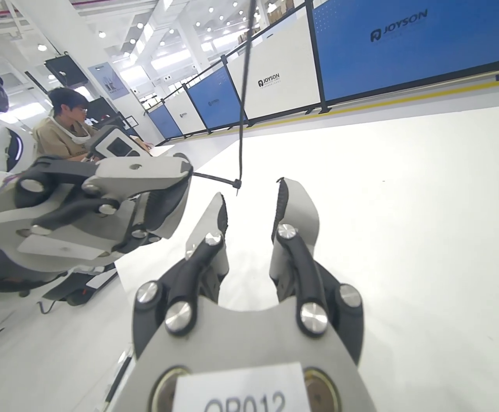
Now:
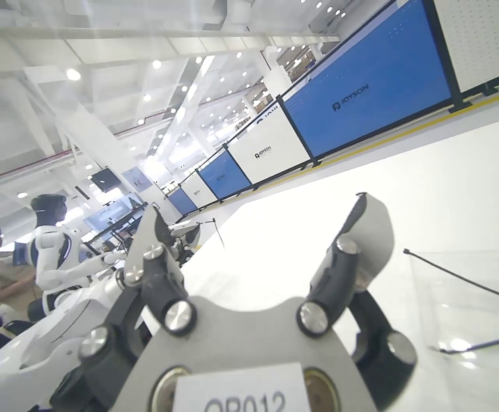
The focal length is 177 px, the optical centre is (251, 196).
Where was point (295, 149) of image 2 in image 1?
[308, 85]
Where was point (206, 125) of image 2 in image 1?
[201, 25]
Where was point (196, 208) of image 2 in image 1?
[181, 133]
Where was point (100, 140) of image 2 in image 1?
[54, 9]
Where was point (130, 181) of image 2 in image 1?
[100, 81]
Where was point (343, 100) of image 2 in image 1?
[387, 27]
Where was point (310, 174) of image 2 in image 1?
[314, 122]
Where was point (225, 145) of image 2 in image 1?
[224, 58]
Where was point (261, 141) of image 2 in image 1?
[269, 64]
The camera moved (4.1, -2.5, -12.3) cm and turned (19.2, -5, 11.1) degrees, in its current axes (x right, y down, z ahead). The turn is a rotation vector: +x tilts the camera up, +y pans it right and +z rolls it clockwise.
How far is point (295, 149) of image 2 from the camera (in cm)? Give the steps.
In image 1: (308, 85)
Lens distortion: small
Without the rotation = (308, 85) rotated by (-19.2, 5, -11.1) degrees = (301, 145)
Disparity in x = 301 − 295 = 6 px, too small to triangulate
Estimated depth ≈ 269.6 cm
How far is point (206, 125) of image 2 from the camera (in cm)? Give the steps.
In image 1: (201, 25)
Lens distortion: small
Without the rotation = (201, 25) rotated by (-19.2, 5, -11.1) degrees = (206, 124)
Disparity in y = 124 − 125 = -1 px, too small to triangulate
Estimated depth ≈ 715.9 cm
